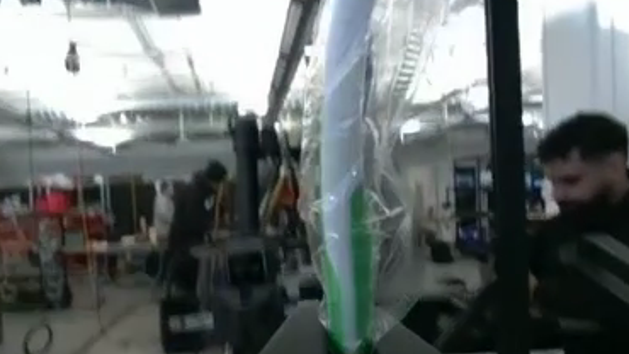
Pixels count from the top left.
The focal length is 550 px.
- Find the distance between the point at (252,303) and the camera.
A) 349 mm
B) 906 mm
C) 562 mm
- C
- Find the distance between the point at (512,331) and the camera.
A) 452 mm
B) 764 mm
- B
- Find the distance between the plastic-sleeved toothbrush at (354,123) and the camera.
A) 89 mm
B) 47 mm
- A
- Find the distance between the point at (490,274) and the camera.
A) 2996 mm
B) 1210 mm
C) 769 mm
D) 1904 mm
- C
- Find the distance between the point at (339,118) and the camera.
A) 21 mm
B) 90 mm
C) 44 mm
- B
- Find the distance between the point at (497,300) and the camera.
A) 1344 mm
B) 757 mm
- B
